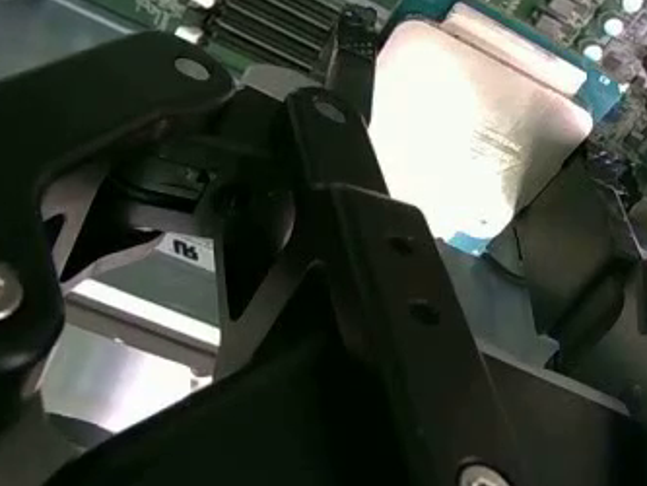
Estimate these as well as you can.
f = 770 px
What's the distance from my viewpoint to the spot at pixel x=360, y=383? 7.3cm
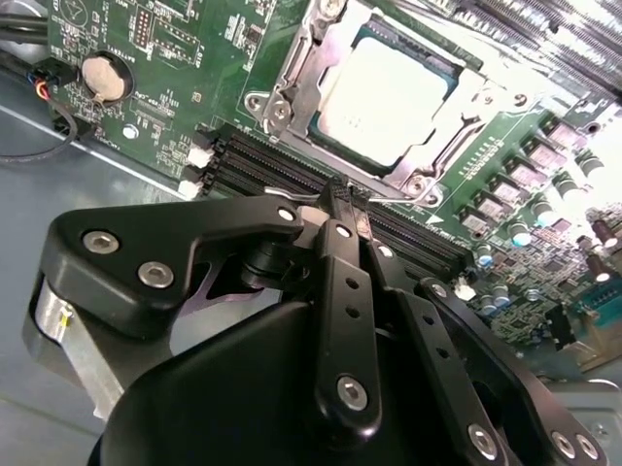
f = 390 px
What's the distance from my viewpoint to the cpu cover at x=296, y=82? 15.7cm
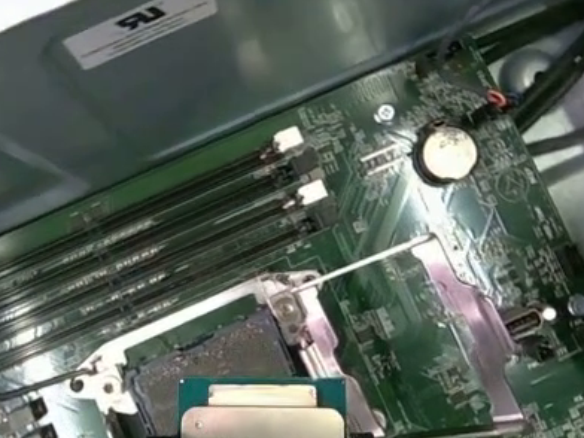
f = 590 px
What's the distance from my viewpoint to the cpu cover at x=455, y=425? 22.1cm
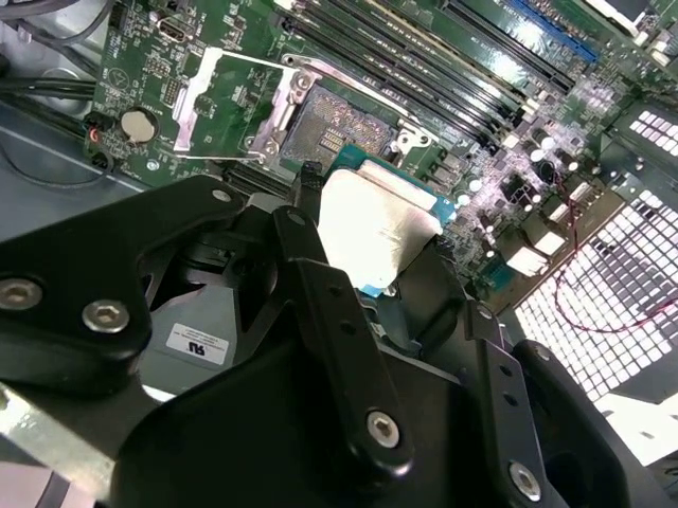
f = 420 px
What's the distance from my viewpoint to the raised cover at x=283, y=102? 24.6cm
